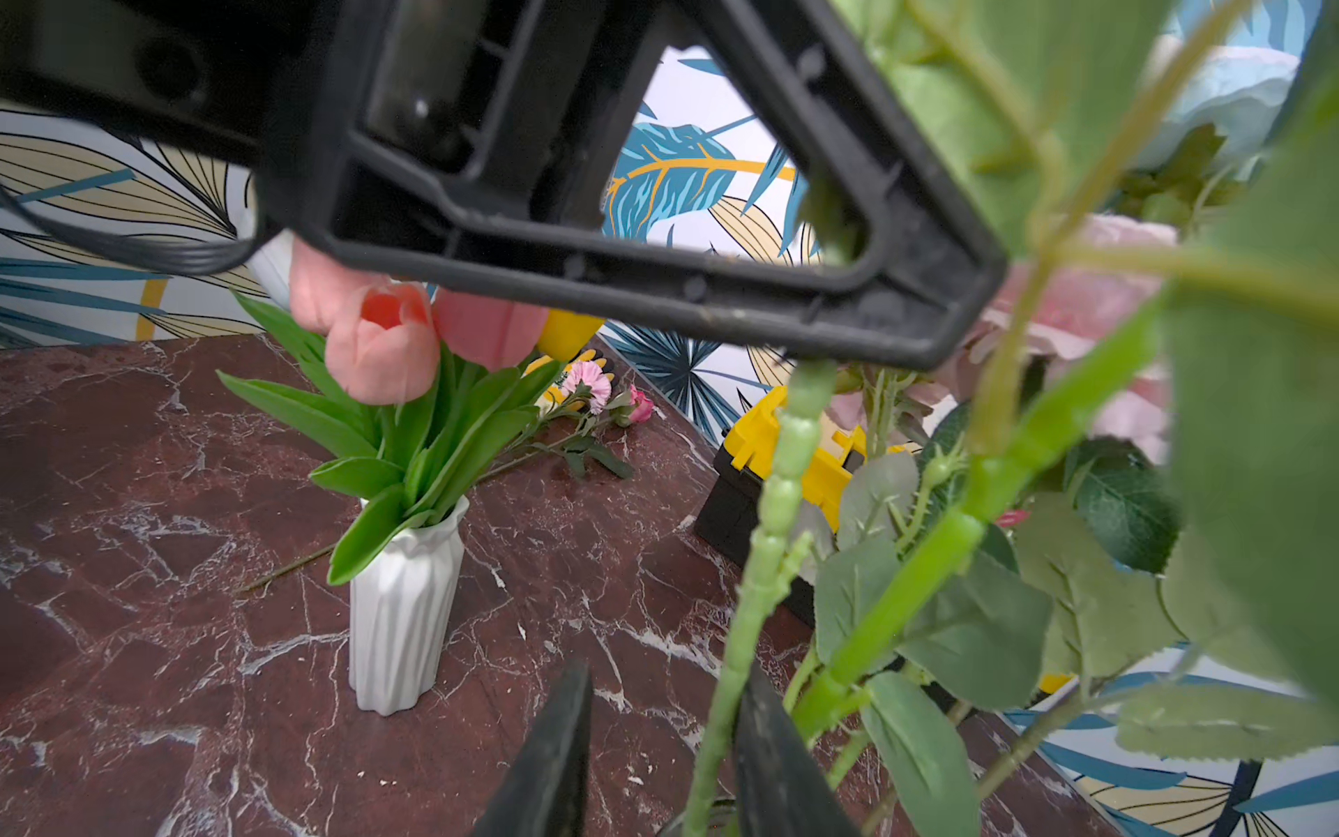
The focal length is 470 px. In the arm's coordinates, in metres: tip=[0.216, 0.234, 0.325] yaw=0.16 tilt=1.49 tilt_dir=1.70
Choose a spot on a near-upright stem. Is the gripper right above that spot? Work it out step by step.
Near-upright stem: at (786, 450)
Spot straight below the gripper: (661, 680)
Error right in the picture ~ -0.003 m
Error up in the picture ~ 0.001 m
Picture right, in the arm's axes = (cos(yaw), sin(yaw)) = (cos(0.16), sin(0.16)) = (0.987, 0.159)
Picture up, in the arm's axes = (-sin(yaw), cos(yaw)) = (-0.159, 0.987)
Move = error right * picture right + error up * picture up = -0.003 * (0.987, 0.159) + 0.001 * (-0.159, 0.987) = (-0.003, 0.001) m
Goal = tip + move = (0.216, 0.234) + (-0.003, 0.001) = (0.213, 0.235) m
Distance to move = sqrt((-0.003)**2 + 0.001**2) = 0.003 m
Lined up (within 0.02 m)? 0.003 < 0.02, so yes
